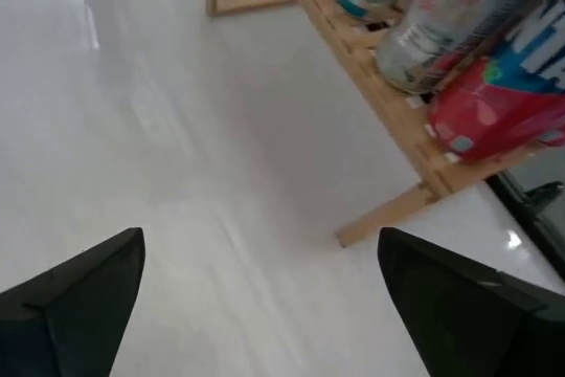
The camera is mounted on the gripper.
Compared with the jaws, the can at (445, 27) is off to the right.
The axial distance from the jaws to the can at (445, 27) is 15 cm.
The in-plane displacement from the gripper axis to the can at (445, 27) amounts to 13 cm right and 8 cm up.
